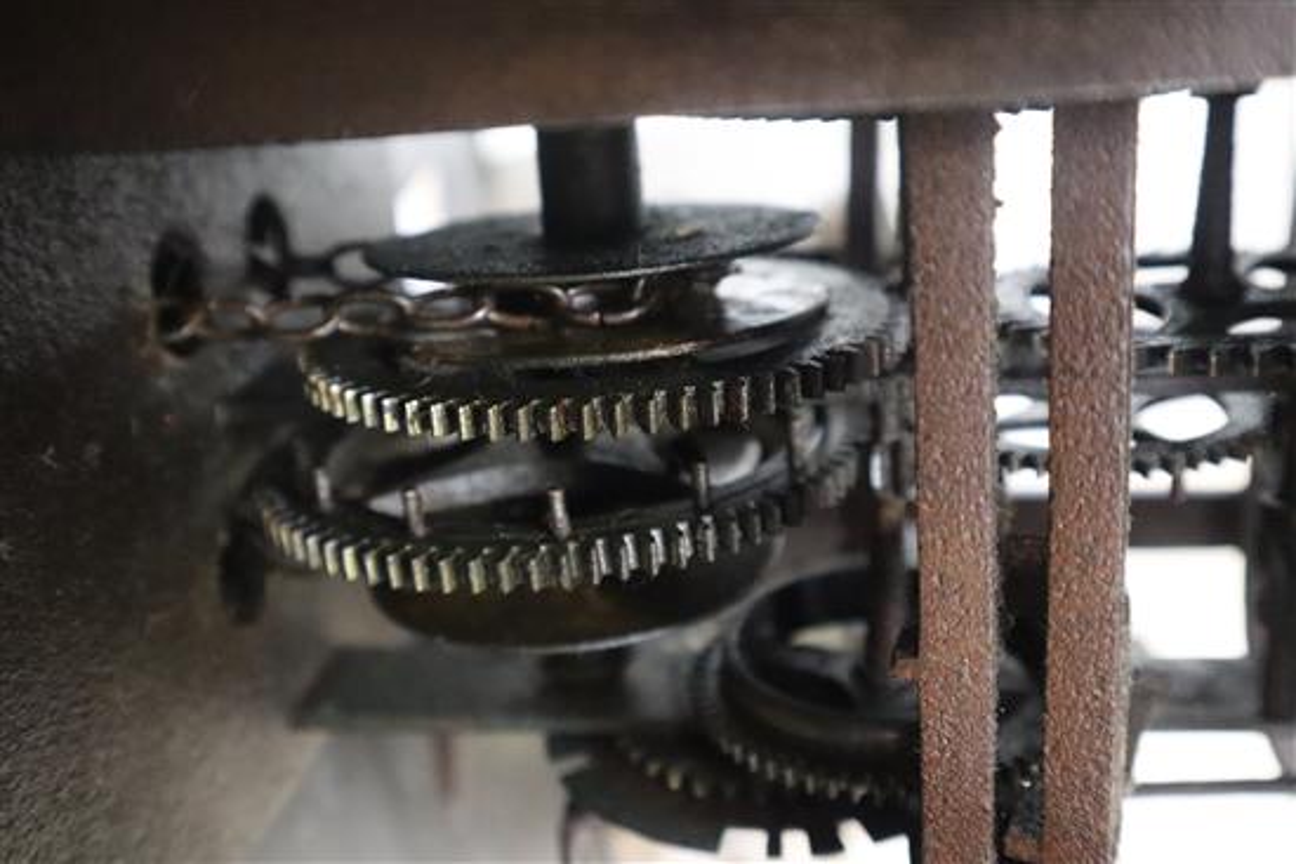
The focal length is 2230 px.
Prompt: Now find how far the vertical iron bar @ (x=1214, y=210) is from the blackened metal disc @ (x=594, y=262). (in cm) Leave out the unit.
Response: 8.8

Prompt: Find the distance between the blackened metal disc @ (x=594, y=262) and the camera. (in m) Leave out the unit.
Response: 0.280

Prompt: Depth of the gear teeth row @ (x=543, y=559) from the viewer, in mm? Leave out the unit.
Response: 271

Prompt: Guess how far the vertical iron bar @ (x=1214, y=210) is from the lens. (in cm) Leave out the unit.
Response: 30.5

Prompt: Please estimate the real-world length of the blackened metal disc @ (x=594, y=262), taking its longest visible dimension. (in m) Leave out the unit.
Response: 0.058

